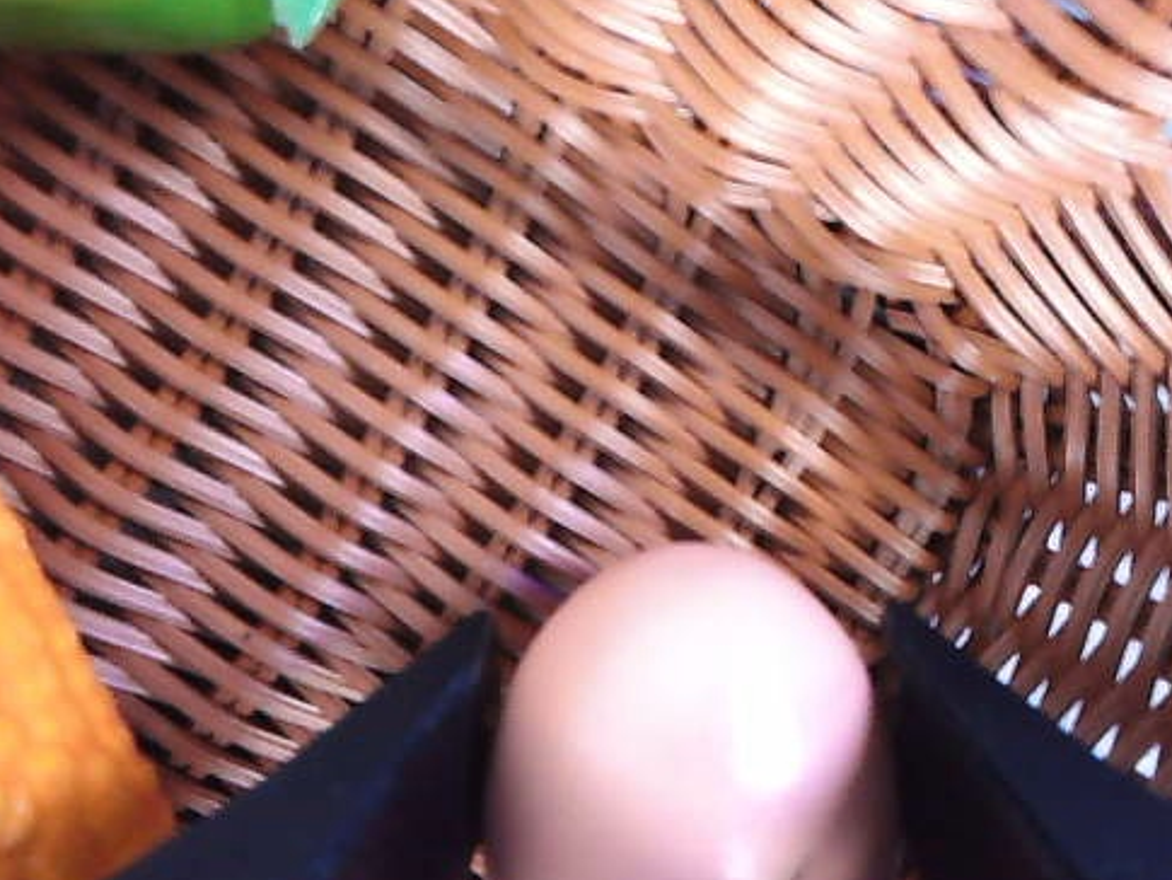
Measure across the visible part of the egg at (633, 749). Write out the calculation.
Physical span ≈ 3.7 cm
Edges: (496, 749), (883, 749)
Apparent span = 883 − 496 = 387 px
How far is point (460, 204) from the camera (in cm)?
13.3
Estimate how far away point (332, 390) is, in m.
0.134
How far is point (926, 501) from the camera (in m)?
0.147
